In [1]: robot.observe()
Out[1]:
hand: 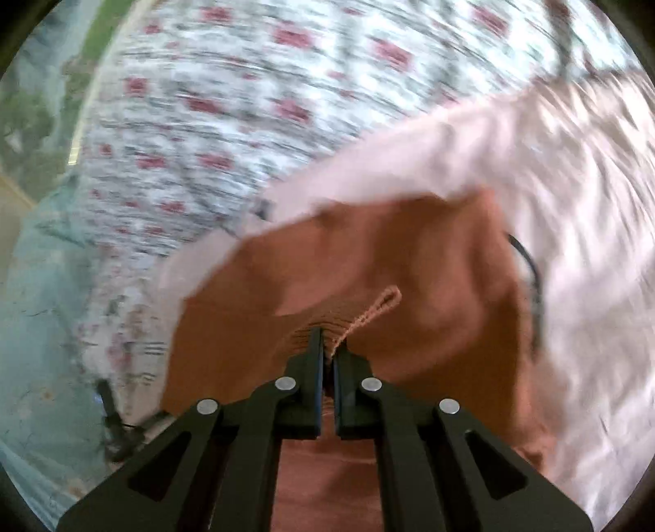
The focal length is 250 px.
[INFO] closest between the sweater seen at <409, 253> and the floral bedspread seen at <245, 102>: sweater
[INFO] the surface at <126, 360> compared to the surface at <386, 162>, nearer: surface at <386, 162>
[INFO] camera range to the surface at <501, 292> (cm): 14.5
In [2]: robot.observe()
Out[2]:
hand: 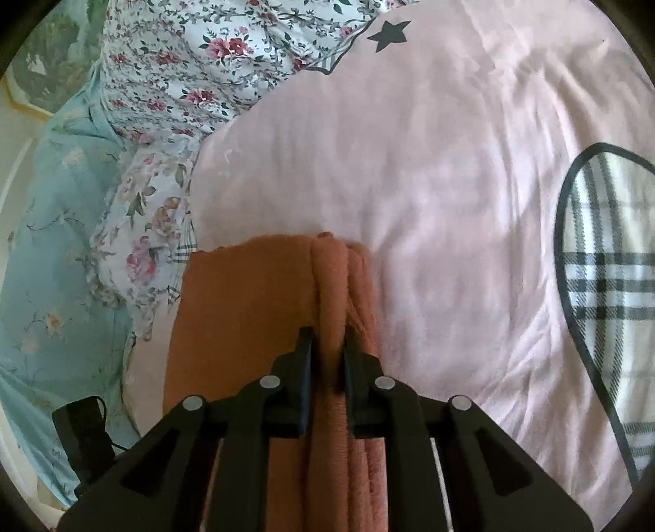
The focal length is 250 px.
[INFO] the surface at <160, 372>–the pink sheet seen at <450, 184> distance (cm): 52.8
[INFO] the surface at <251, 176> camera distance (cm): 25.1
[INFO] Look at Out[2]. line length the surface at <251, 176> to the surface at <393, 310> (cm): 20.9
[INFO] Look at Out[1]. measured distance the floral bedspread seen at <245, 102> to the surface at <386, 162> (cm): 18.7
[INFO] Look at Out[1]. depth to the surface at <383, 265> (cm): 22.2
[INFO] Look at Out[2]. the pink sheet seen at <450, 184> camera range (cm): 11.6
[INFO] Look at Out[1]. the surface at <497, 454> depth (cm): 4.1
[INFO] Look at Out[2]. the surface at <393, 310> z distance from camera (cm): 12.9
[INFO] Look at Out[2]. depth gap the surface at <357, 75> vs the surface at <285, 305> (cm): 3.9
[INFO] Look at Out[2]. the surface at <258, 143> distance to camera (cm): 25.6
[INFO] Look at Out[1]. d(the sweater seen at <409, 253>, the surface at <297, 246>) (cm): 13.8
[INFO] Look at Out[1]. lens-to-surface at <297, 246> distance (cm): 29.2
